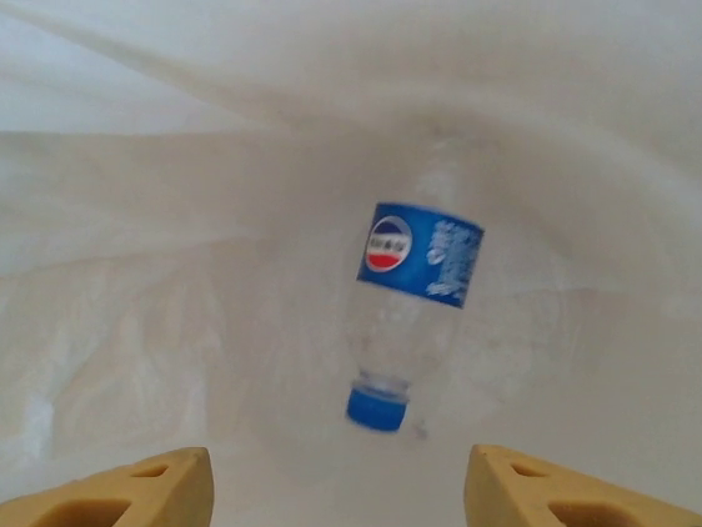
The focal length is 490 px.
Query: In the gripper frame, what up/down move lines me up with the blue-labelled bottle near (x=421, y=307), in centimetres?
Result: Down by 5 cm
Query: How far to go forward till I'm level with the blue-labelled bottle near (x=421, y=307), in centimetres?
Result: About 16 cm
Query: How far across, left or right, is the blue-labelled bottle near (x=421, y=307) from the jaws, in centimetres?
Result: Right by 4 cm
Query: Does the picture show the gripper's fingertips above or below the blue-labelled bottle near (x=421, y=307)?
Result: Below
